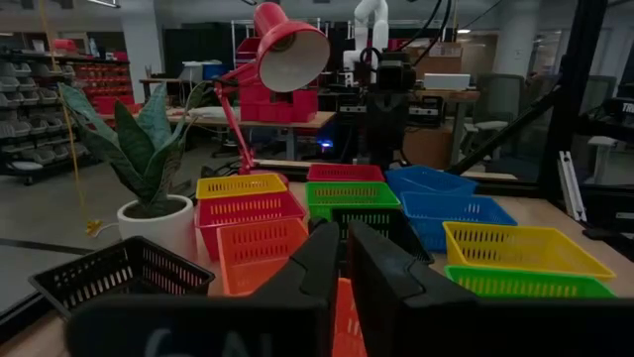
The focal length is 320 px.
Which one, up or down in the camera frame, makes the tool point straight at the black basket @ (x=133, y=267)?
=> down
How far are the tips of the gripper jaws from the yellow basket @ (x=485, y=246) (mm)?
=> 417
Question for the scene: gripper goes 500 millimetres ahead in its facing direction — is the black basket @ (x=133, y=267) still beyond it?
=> no
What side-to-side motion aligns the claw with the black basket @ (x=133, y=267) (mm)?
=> left 263
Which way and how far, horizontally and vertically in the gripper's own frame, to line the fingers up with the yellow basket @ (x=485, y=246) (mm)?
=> right 225, down 185
